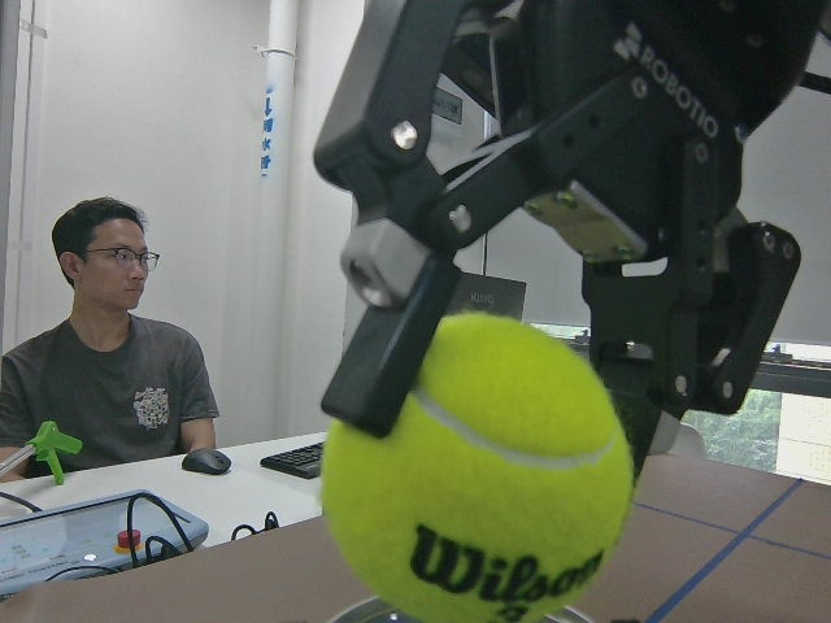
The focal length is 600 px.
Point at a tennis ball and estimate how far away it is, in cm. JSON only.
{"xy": [483, 513], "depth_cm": 11.2}
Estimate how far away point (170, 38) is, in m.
2.333
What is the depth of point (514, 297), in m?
1.380
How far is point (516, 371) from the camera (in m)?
0.122
